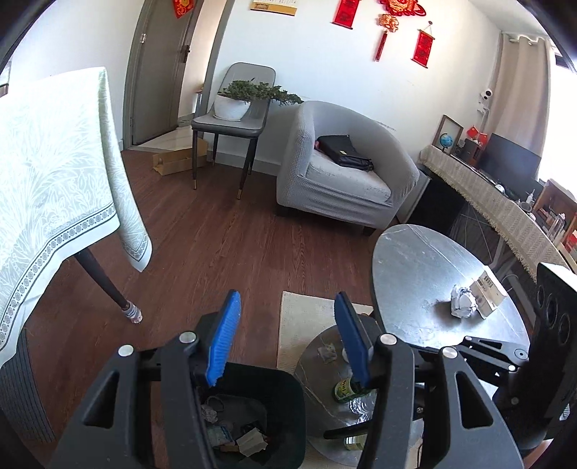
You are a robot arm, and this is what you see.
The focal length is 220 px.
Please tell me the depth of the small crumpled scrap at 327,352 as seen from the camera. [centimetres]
56.7 cm
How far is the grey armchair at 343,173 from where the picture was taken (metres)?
1.067 m
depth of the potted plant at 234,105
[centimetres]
107.3 cm
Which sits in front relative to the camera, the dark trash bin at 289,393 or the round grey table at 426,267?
the round grey table
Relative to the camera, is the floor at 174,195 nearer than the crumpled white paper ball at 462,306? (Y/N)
N
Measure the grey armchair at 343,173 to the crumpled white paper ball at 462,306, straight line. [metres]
0.939 m
